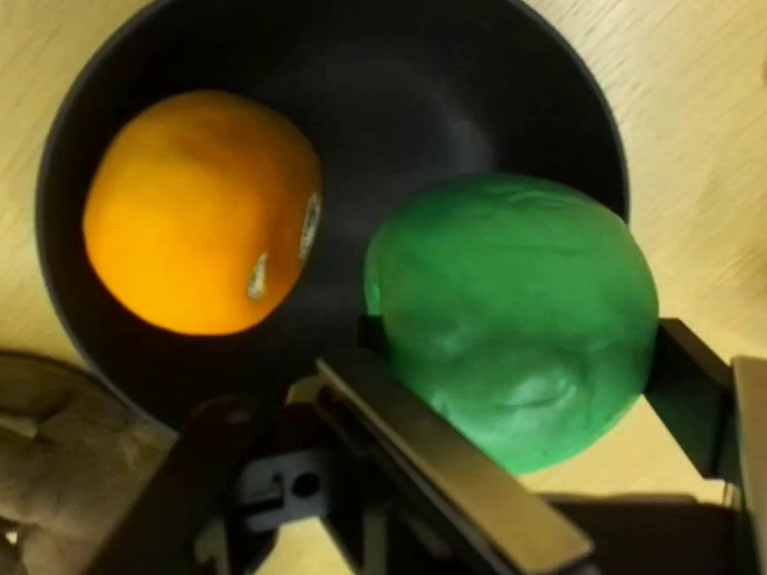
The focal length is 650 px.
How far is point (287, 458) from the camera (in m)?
0.11
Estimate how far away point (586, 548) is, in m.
0.07
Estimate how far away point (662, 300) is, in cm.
29.9
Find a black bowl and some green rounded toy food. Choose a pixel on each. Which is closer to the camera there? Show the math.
Black bowl: pixel (398, 87), depth: about 22.9 cm
Green rounded toy food: pixel (511, 275), depth: about 14.5 cm
Compare the depths: 14.5 < 22.9
Closer to the camera: green rounded toy food
